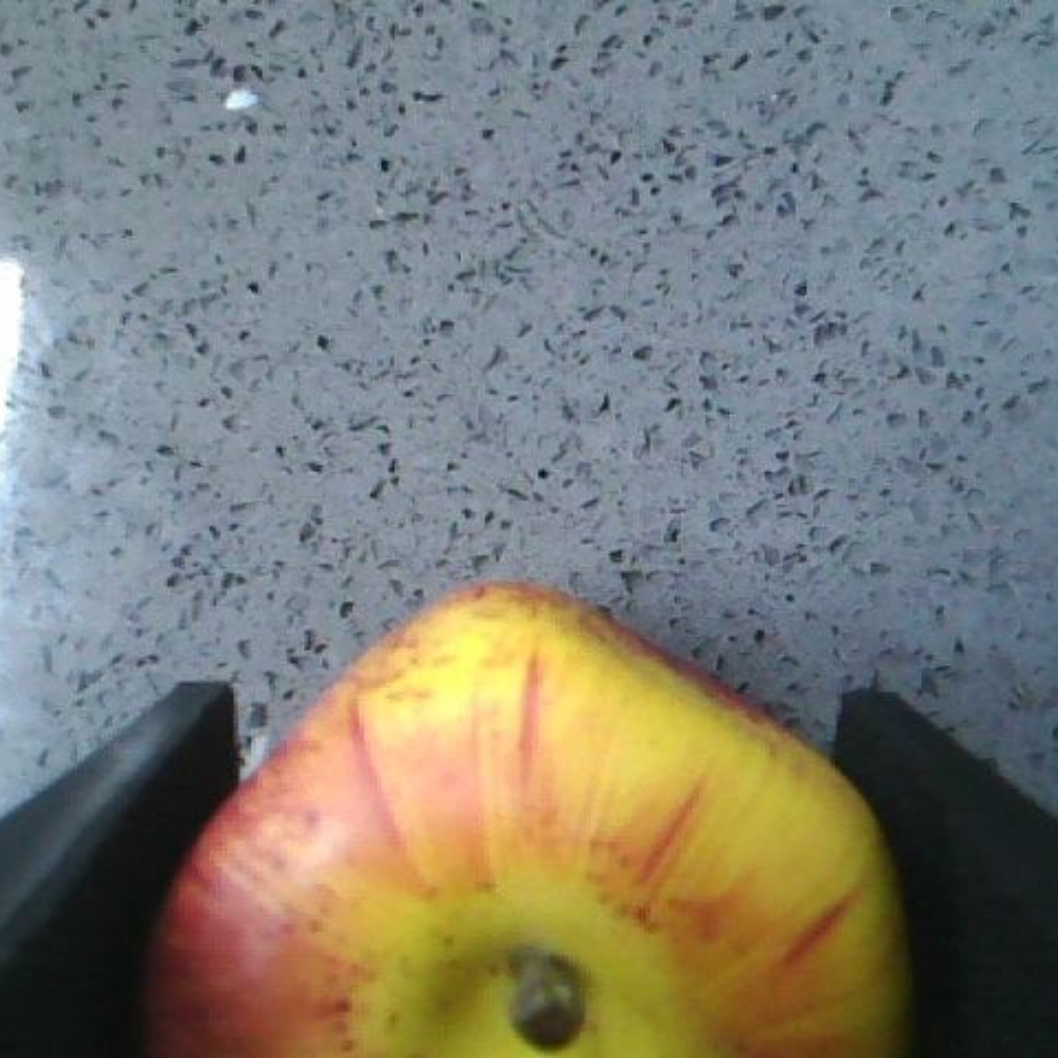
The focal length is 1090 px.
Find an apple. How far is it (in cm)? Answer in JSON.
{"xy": [527, 838], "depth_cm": 8.5}
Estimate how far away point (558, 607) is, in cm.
9.7
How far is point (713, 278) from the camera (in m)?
0.16
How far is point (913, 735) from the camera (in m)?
0.10
